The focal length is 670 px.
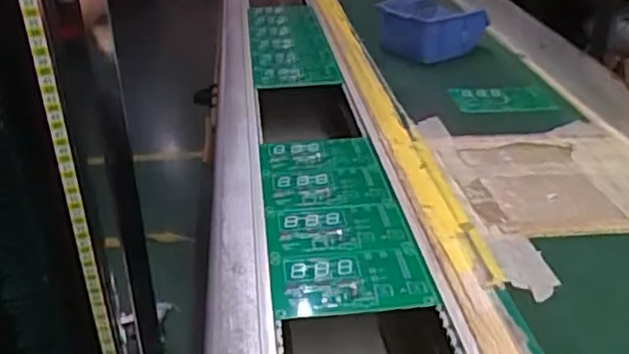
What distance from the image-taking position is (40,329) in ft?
3.486

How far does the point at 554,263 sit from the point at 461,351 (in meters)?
0.138

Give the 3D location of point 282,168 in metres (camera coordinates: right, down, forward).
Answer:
(-0.035, -0.009, 0.714)

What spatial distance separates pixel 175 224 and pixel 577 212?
1617mm

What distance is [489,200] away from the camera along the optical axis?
633 millimetres

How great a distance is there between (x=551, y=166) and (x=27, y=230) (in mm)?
744

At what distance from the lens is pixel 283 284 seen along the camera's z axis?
0.529 m

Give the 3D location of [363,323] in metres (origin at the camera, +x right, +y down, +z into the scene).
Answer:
(0.045, 0.134, 0.614)

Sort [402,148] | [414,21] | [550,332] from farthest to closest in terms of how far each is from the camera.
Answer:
[414,21] → [402,148] → [550,332]

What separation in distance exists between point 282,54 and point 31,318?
22.98 inches

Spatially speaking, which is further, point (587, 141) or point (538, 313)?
point (587, 141)

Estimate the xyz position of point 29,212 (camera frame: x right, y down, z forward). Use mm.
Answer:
(-416, 52, 980)

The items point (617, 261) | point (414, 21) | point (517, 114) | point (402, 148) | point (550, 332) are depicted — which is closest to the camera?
point (550, 332)

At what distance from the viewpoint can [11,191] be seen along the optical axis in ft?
3.170

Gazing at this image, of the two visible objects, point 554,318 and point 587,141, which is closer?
point 554,318

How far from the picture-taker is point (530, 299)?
0.492 meters

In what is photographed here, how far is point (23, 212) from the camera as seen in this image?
98.3 cm

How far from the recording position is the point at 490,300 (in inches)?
18.96

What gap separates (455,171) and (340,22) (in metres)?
0.672

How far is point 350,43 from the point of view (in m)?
1.163

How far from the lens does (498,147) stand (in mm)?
736

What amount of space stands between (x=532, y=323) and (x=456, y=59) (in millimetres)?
631

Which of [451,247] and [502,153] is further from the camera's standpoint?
[502,153]
